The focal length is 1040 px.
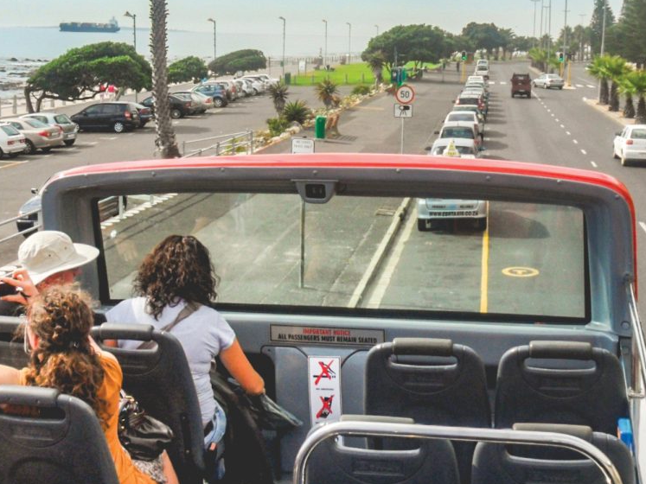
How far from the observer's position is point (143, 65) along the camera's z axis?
71.2 metres

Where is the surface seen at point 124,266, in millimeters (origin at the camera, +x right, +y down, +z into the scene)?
(-1190, 148, 6314)

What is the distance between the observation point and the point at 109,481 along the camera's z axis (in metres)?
3.98

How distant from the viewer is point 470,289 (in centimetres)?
608

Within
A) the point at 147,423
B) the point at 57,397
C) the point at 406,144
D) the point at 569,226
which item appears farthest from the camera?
the point at 406,144

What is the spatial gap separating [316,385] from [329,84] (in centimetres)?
5856

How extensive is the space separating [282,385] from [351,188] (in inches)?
48.9

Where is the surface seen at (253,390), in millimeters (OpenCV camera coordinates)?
(-344, 739, 5220)

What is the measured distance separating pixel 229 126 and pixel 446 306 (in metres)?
51.4

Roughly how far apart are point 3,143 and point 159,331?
40.4 meters

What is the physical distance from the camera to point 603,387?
4.80m

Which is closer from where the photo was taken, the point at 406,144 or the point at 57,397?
the point at 57,397

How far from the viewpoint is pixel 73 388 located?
3.95 metres

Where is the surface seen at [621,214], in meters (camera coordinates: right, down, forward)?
(1.41, -0.13, 4.87)

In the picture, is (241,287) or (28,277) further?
(241,287)

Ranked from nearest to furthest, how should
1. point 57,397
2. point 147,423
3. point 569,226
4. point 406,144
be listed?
point 57,397
point 147,423
point 569,226
point 406,144

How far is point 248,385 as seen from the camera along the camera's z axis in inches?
204

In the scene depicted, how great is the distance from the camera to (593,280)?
539cm

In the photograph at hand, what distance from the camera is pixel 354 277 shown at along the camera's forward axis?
689 cm

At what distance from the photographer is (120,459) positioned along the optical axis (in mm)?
4246

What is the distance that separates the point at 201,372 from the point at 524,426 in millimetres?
1971

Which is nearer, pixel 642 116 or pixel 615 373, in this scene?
pixel 615 373

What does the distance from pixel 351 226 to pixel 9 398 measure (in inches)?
135
